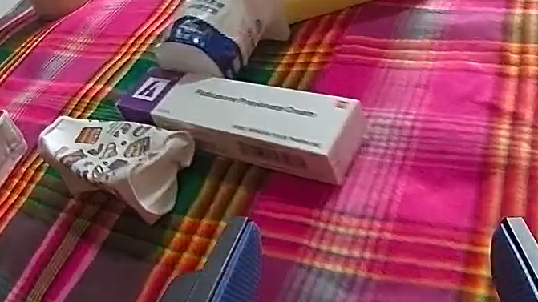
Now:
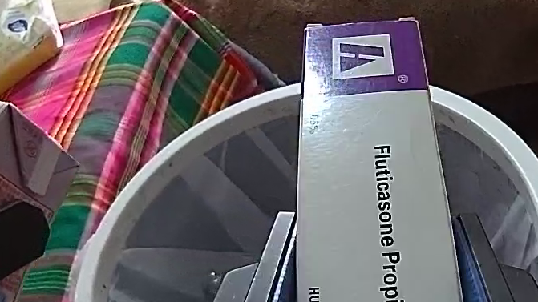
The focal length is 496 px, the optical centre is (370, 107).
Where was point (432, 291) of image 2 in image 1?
out of view
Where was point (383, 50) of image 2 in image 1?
moved
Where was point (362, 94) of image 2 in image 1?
out of view
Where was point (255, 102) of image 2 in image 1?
out of view
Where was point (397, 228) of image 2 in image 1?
out of view
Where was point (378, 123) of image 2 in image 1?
out of view
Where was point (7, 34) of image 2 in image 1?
out of view
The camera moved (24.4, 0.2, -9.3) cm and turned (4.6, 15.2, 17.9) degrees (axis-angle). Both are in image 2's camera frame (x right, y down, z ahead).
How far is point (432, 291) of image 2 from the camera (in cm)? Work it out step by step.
In image 1: out of view, so can't triangulate
Estimated depth ≈ 9.6 cm
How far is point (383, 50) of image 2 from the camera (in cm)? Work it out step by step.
In image 1: it moved, so can't triangulate
Estimated depth ≈ 14.2 cm
